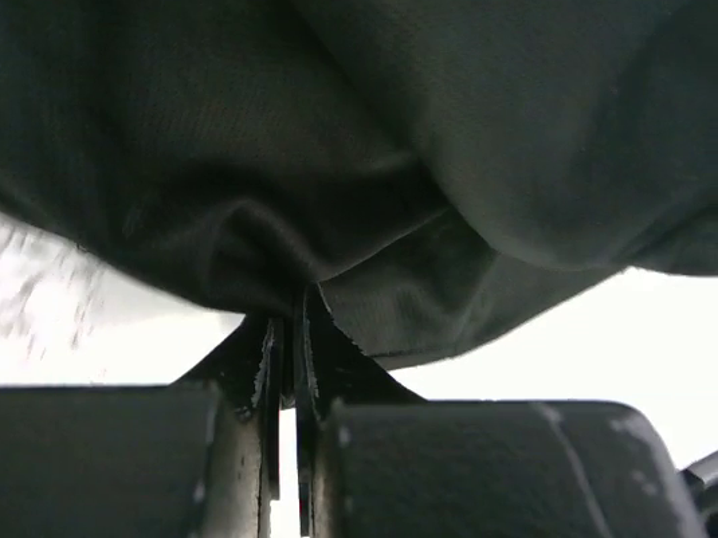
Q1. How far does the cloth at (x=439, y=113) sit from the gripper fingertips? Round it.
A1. 0.06 meters

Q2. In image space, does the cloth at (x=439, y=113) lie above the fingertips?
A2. yes

